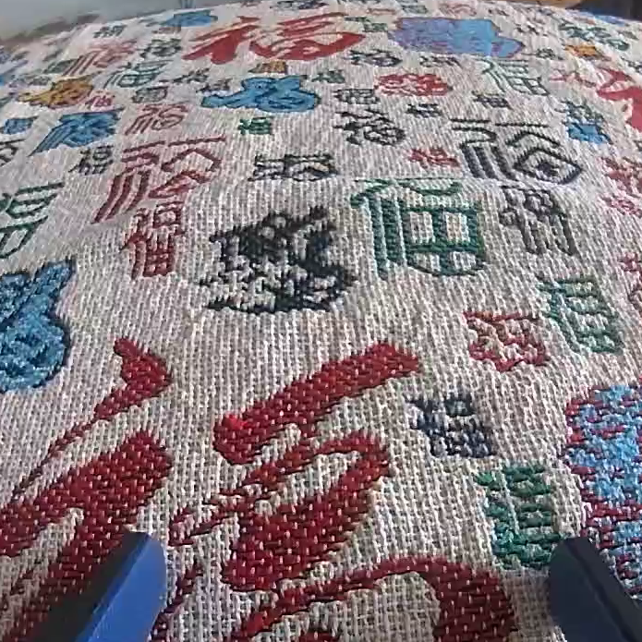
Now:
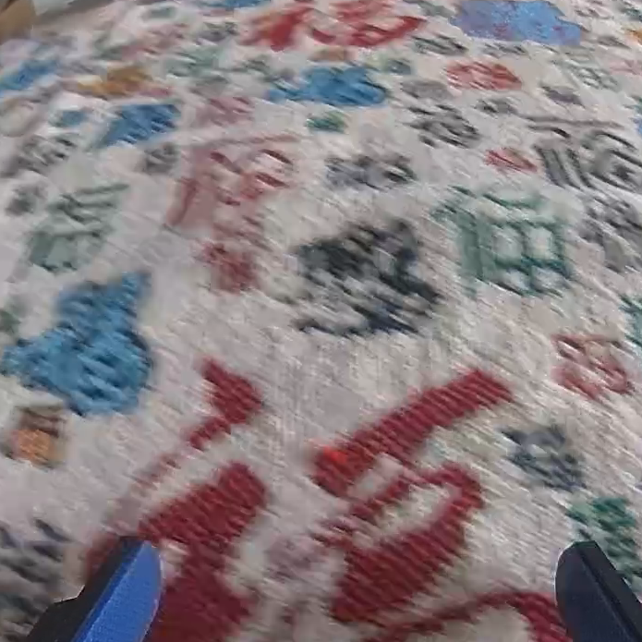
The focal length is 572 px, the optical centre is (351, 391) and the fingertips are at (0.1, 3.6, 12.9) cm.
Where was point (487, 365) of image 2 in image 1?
[397, 339]
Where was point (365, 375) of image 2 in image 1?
[274, 350]
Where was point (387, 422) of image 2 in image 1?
[293, 393]
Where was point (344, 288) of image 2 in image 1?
[258, 271]
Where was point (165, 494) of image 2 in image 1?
[73, 464]
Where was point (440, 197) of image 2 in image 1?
[359, 187]
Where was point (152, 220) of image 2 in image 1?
[82, 213]
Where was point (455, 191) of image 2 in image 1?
[375, 182]
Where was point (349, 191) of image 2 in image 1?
[271, 183]
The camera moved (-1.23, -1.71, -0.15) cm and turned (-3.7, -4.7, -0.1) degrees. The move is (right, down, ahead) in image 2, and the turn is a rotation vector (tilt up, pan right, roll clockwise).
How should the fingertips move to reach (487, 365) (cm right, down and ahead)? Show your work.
In image 1: (397, 339)
Lens distortion: small
With the camera's turn undone = (397, 339) rotated by (3.7, 4.7, 0.1) degrees = (445, 301)
Disparity in y = 301 - 365 = -64 px
Pixels from centre = 301 - 391 = -90 px
Depth = (focal length * move down - pixels from centre * move ahead) / disparity = (572 * (-1.71) - (-90) * (-0.15)) / (-64) = (-978.12 - 13.5) / (-64) = -991.62 / (-64) = 15.5 cm
Right of the camera = (x - centre x) * depth / focal length = (487 - 351) * 15.5 / 572 = 3.7 cm
Down from the camera = (y - centre y) * depth / focal length = (365 - 391) * 15.5 / 572 = -0.7 cm
From the fingertips = (right, down, depth) - fingertips = (3.7, -0.7, 15.5) - (0.1, 3.6, 12.9) = (3.6, -4.3, 2.6) cm
Would closing now pinch that exact spot? no
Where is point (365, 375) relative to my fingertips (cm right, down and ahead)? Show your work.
In image 1: (274, 350)
Lens distortion: small
With the camera's turn undone = (274, 350) rotated by (3.7, 4.7, 0.1) degrees = (321, 313)
Disparity in y = 313 - 375 = -62 px
Pixels from centre = 313 - 391 = -78 px
Depth = (focal length * move down - pixels from centre * move ahead) / disparity = (572 * (-1.71) - (-78) * (-0.15)) / (-62) = (-978.12 - 11.7) / (-62) = -989.82 / (-62) = 16.0 cm
Right of the camera = (x - centre x) * depth / focal length = (365 - 351) * 16.0 / 572 = 0.4 cm
Down from the camera = (y - centre y) * depth / focal length = (375 - 391) * 16.0 / 572 = -0.4 cm
From the fingertips = (right, down, depth) - fingertips = (0.4, -0.4, 16.0) - (0.1, 3.6, 12.9) = (0.3, -4.0, 3.1) cm
Would closing now pinch that exact spot? no
